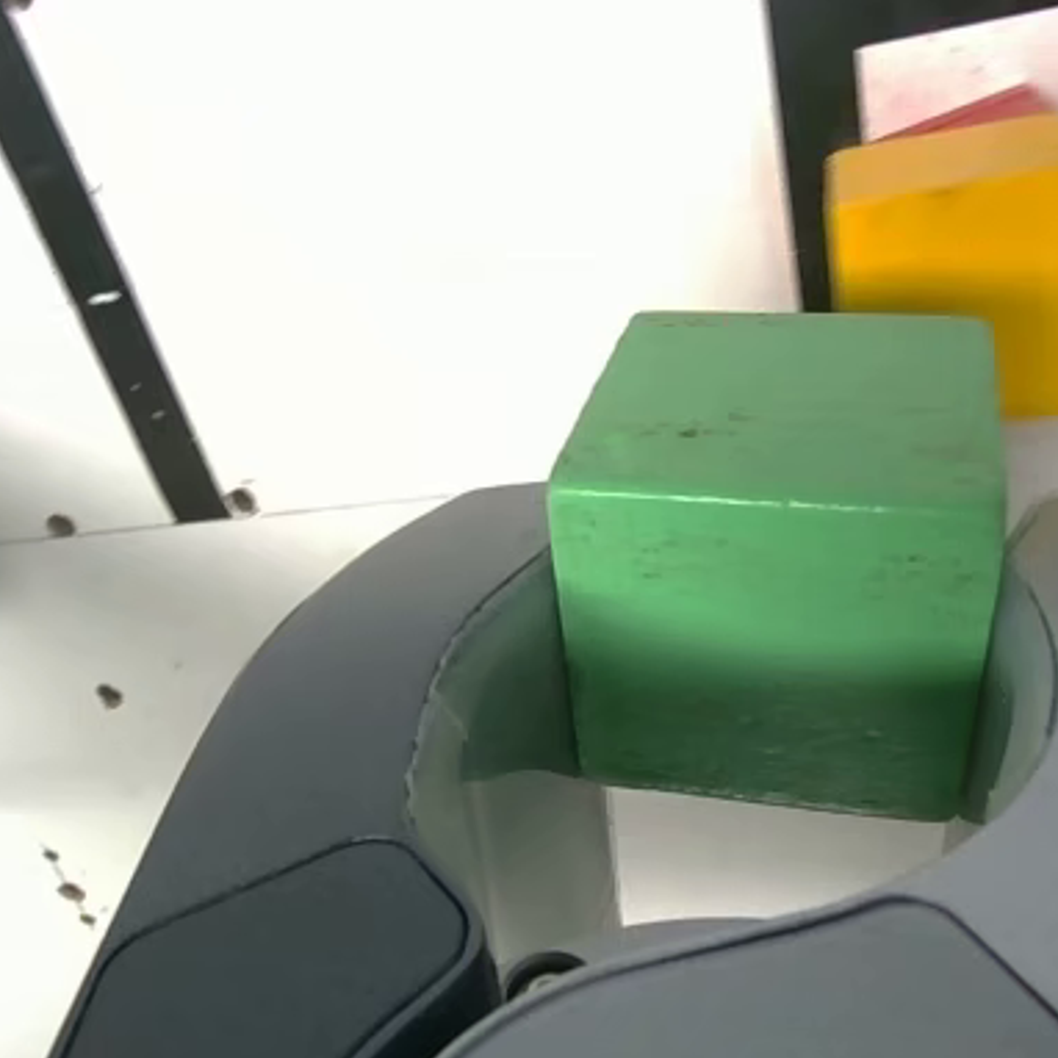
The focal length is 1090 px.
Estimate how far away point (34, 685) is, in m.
0.373
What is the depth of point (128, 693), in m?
0.366
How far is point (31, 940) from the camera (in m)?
0.460
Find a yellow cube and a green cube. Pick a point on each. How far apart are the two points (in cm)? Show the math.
Yellow cube: at (973, 264), depth ≈ 16.8 cm
Green cube: at (782, 552), depth ≈ 9.6 cm
Offset in the image plane ≈ 6.4 cm
Depth offset = 16.8 − 9.6 = 7.2 cm
Distance = √(offset in the image plane² + depth offset²) = √(6.4² + 7.2²) = 9.6 cm
